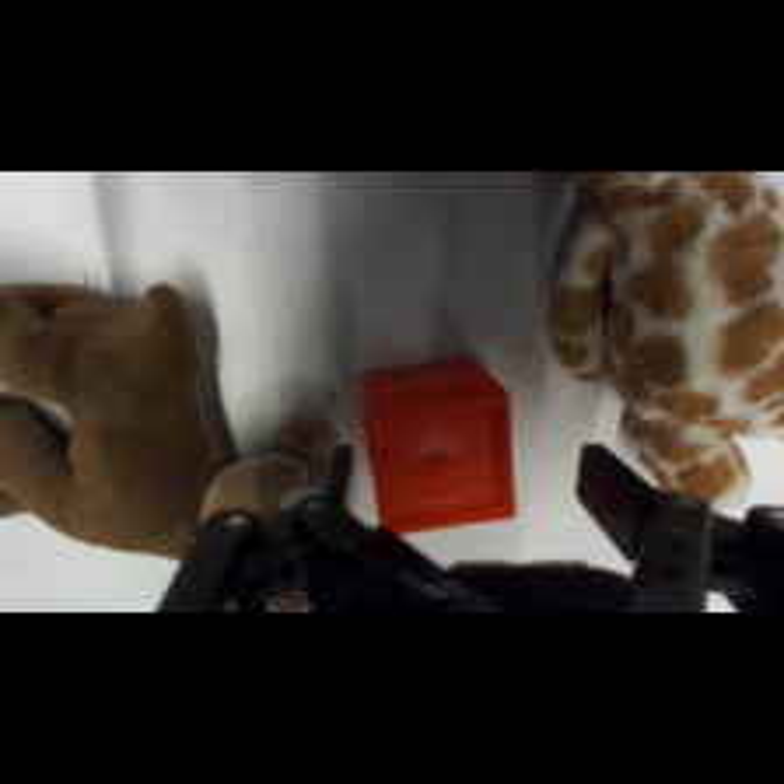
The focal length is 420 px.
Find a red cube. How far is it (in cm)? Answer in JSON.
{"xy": [439, 442], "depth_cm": 16.7}
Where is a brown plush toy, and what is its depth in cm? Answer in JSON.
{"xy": [113, 421], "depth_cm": 16.3}
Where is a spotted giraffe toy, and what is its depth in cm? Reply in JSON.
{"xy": [684, 316], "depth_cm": 15.0}
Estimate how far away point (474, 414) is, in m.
0.16
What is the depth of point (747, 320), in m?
0.14
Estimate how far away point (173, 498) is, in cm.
17.7
